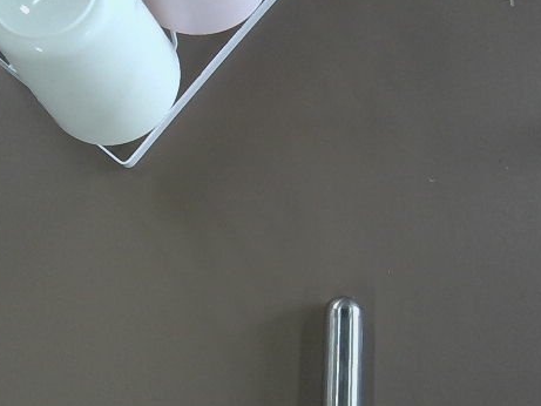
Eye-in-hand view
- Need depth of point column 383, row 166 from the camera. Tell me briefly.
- 37.2 centimetres.
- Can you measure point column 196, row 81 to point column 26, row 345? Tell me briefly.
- They're about 20.8 centimetres apart.
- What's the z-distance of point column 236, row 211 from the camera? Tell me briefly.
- Looks like 36.6 centimetres.
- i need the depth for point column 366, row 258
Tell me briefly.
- 36.5 centimetres from the camera.
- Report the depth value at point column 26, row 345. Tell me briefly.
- Looks like 35.2 centimetres.
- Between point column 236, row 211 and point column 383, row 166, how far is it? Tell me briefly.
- roughly 10.3 centimetres
